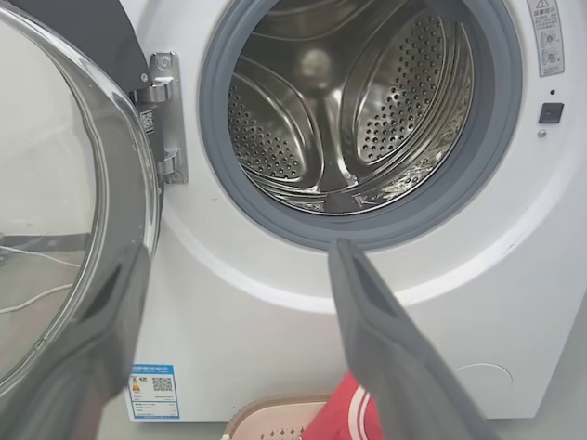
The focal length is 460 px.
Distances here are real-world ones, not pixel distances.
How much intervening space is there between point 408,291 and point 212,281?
0.249 m

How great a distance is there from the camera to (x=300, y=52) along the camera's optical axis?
0.825 meters

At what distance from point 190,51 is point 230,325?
0.335 m

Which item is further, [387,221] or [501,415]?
[501,415]

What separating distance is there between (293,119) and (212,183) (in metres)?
0.393

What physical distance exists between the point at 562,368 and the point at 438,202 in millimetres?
504

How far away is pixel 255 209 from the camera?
21.32 inches

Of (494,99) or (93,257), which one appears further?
(494,99)

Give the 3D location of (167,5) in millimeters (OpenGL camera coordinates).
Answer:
(-125, 212, -440)

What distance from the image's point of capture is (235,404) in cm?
65.0

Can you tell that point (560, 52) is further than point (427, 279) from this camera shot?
No

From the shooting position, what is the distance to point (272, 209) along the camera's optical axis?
54.4 centimetres

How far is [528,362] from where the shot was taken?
0.648m

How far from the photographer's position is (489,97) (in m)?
0.508

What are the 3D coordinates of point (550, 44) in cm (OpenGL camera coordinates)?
(25.9, 17.9, -47.7)

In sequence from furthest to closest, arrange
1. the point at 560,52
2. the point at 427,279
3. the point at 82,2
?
the point at 427,279
the point at 560,52
the point at 82,2

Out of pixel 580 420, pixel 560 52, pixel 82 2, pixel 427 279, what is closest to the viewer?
pixel 82 2

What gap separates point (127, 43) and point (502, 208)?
1.466 ft

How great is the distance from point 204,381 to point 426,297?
323 millimetres

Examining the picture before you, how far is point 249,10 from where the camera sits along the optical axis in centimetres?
44.6

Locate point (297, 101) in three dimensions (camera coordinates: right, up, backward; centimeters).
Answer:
(0.5, 22.2, -86.0)

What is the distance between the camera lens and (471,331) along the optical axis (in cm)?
61.3

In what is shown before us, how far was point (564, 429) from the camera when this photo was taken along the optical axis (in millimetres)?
719
